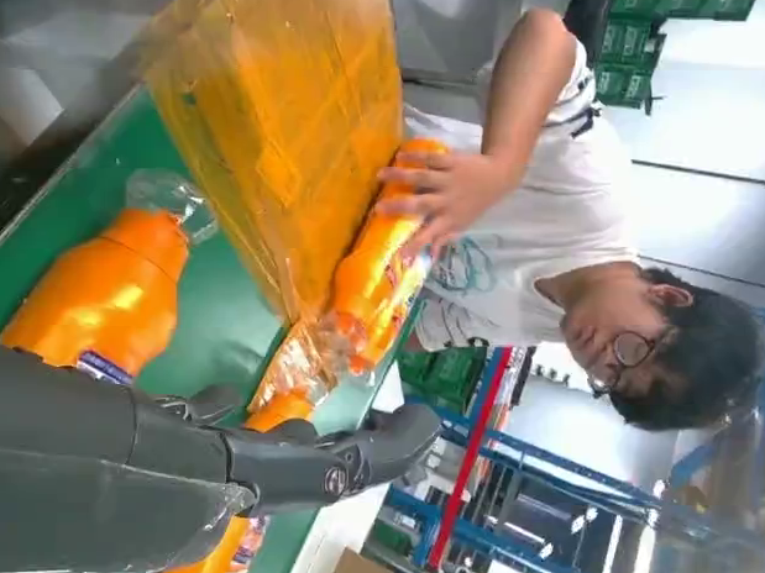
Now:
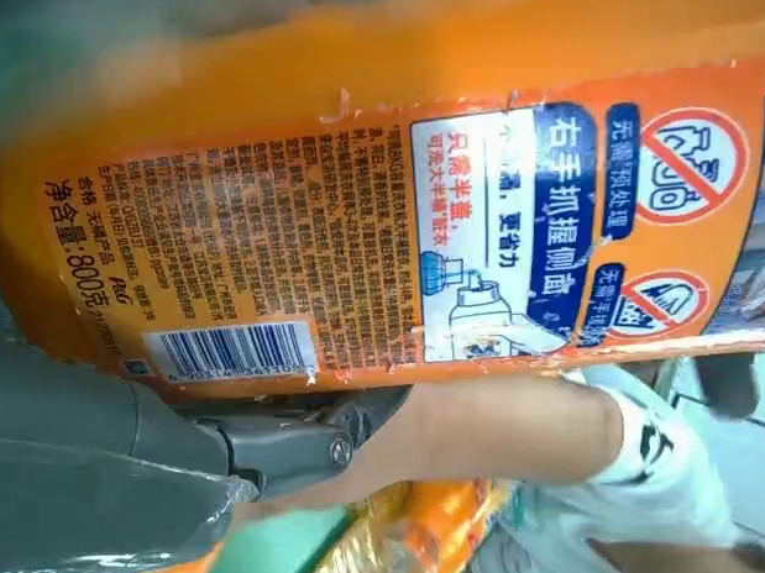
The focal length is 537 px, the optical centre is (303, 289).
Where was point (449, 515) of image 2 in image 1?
[369, 300]
